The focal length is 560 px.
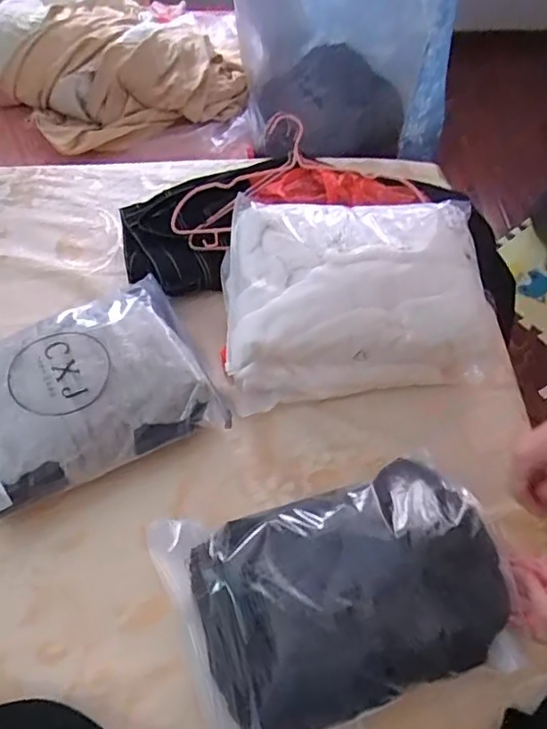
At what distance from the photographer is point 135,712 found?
632 mm

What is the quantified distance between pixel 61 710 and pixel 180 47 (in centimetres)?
140.7

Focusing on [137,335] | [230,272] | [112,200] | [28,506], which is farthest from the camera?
[112,200]

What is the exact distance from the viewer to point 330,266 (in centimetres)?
78.4

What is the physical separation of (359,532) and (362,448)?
0.661ft

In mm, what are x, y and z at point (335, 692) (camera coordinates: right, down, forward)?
(63, 332, 565)

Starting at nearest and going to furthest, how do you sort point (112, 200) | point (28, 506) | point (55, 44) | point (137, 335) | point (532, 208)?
point (28, 506), point (137, 335), point (112, 200), point (55, 44), point (532, 208)

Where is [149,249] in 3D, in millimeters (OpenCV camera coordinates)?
(-207, -192, 931)

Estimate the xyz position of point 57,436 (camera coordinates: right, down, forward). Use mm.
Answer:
(-271, 90, 701)

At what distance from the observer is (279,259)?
2.609ft

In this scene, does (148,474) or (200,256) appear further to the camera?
(200,256)

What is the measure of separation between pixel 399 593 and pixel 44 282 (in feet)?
2.486

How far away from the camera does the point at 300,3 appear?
1441 mm

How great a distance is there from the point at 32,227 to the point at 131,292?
1.070 feet

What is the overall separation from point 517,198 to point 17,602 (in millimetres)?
1786

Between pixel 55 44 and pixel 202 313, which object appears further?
pixel 55 44

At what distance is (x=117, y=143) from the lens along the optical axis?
1.313 m

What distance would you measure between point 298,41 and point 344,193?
0.859 meters

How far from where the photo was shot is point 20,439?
2.296 ft

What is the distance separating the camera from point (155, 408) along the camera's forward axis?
74.8cm

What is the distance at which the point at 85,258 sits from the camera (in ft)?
3.300

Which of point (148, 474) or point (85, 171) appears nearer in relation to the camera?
point (148, 474)

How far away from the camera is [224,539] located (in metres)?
0.627
